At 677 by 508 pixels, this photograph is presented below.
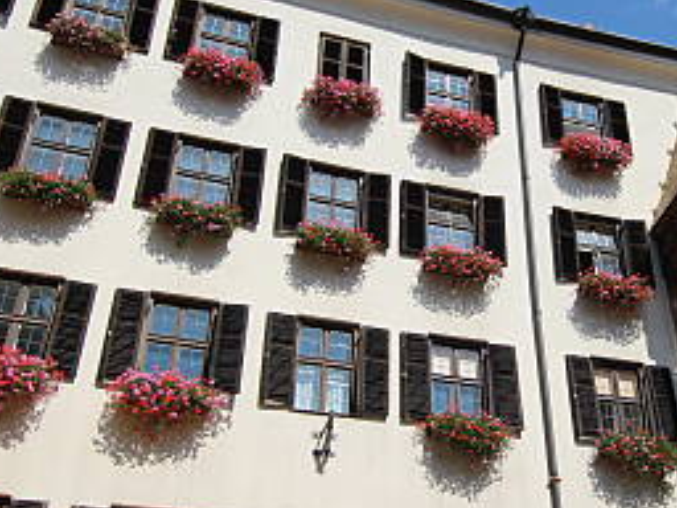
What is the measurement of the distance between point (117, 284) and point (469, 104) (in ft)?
28.5

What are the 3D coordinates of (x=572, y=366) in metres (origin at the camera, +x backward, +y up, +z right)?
(-18.03, -2.04, 4.23)

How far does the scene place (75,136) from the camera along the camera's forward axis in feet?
61.1

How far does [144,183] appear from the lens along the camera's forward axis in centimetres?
1816

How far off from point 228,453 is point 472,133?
846 cm

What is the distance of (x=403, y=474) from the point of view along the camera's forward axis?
637 inches

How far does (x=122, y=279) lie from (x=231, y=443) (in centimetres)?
332

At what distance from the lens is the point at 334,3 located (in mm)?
22267

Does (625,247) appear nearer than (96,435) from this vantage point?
No

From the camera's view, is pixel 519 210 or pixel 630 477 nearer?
pixel 630 477

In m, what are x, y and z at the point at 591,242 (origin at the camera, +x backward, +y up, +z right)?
(-20.12, 0.24, 5.11)

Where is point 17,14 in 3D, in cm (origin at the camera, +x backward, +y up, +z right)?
(-1975, 442, -586)

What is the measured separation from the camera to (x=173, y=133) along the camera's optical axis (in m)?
19.0

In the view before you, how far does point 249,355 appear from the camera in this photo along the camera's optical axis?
55.2ft

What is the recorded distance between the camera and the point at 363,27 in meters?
22.1

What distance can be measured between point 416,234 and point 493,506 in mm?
5401

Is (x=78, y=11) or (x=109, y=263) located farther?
(x=78, y=11)

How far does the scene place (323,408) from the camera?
16.7 meters

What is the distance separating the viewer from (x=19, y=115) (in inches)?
719

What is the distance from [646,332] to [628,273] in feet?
4.37

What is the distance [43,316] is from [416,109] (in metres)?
8.64
